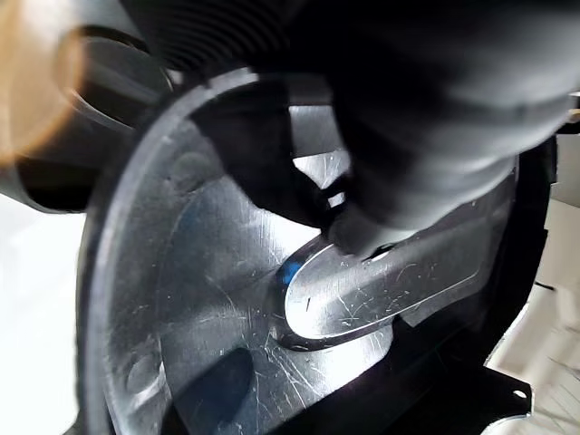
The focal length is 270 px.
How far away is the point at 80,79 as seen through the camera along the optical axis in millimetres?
99

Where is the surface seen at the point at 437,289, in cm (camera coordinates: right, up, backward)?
(10.8, -5.0, -21.5)

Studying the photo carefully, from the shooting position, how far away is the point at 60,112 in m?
0.098

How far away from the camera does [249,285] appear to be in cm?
11.7

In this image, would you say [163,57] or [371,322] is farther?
[371,322]

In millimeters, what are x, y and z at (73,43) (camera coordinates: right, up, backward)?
(-78, 63, -94)

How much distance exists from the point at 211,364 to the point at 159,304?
3.3 centimetres

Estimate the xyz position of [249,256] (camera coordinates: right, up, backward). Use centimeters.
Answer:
(-2.1, -1.4, -11.9)

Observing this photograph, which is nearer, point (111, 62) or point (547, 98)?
point (547, 98)

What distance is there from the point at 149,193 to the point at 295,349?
0.103 meters

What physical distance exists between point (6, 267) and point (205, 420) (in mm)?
137

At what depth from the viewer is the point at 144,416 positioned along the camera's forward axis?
0.327 ft

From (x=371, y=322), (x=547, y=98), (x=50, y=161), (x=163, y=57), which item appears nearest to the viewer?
(x=547, y=98)

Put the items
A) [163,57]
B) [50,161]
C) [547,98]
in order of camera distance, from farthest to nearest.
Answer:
[50,161] → [163,57] → [547,98]

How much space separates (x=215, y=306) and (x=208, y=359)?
0.020m

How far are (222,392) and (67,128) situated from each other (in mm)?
125

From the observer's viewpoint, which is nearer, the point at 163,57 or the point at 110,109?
the point at 163,57

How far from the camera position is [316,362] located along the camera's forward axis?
0.158 metres

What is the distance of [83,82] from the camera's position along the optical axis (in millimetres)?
100

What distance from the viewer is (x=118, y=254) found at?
0.073 m

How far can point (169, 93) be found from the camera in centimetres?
6.1

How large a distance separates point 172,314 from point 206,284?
0.053ft

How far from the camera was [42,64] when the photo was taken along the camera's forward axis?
0.297 feet
